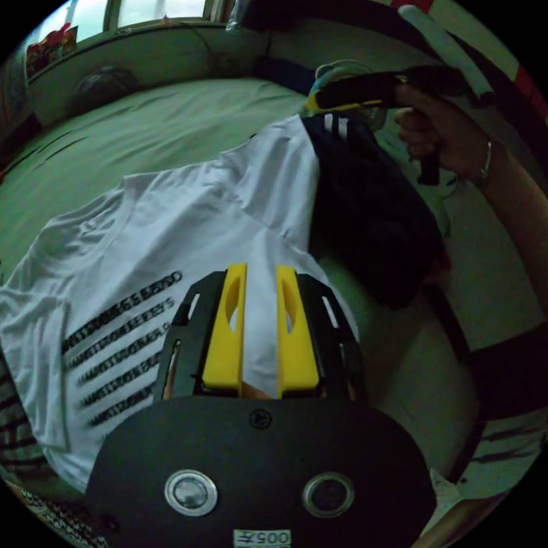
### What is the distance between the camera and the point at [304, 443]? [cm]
4.0 cm.

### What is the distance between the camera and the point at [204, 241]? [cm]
28.2 cm.

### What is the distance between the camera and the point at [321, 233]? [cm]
34.4 cm.

